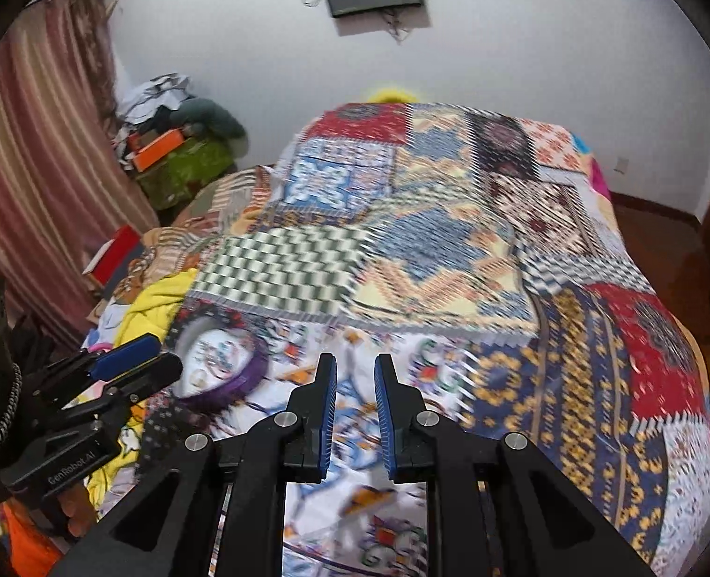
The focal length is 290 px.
The depth at the spot at pixel (x=229, y=164) is 155.3cm.
Of the spot at pixel (x=457, y=433) and the spot at pixel (x=154, y=119), the camera is closer to the spot at pixel (x=457, y=433).
The estimated depth of the spot at pixel (x=581, y=411) from the camera is 14.8cm.
Along the camera's viewing axis, the spot at pixel (x=369, y=301) is 26.3cm out.
From the viewpoint of this photo, the spot at pixel (x=268, y=57) is 105.9cm away.
Looking through the camera, the spot at pixel (x=415, y=88) is about 109.2cm away.
Measured point to point, the spot at pixel (x=229, y=164) and the spot at pixel (x=581, y=411) are 189.6cm apart.
